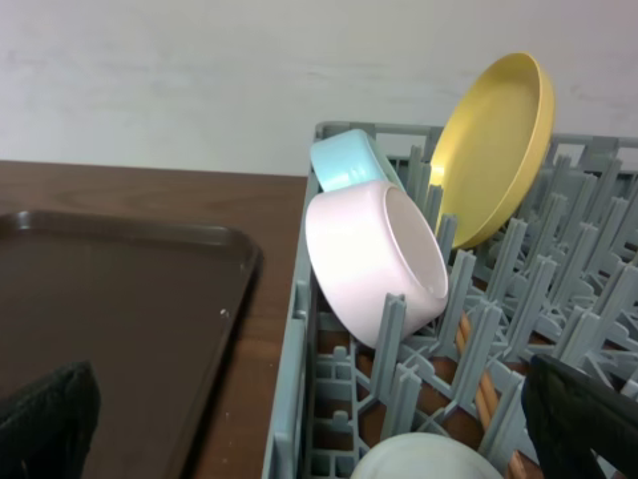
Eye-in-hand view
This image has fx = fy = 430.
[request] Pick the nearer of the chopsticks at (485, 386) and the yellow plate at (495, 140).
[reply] chopsticks
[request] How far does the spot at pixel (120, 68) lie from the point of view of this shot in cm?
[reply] 54.2
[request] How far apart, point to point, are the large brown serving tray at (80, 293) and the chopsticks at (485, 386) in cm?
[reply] 33.0
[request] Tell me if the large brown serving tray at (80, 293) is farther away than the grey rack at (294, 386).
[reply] Yep
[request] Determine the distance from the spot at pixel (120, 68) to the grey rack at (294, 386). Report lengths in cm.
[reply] 52.1
